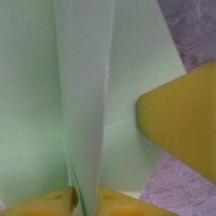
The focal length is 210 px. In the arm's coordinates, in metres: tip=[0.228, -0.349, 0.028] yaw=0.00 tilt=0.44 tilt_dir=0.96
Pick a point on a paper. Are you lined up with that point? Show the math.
Paper: at (13, 88)
Going straight down, the gripper lands at: (82, 197)
Offset right in the picture ≈ -0.028 m
Offset up in the picture ≈ 0.049 m
Picture right, in the arm's axes = (cos(yaw), sin(yaw)) = (cos(0.00), sin(0.00)) = (1.000, 0.000)
Picture up, in the arm's axes = (-sin(yaw), cos(yaw)) = (0.000, 1.000)
Move = offset right × picture right + offset up × picture up = -0.028 × (1.000, 0.000) + 0.049 × (0.000, 1.000) = (-0.028, 0.049) m
New position = tip + move = (0.228, -0.349) + (-0.028, 0.049) = (0.200, -0.300) m
Distance to move = √((-0.028)² + 0.049²) = 0.056 m
Lined up (within 0.02 m)? 0.056 ≥ 0.02, so no
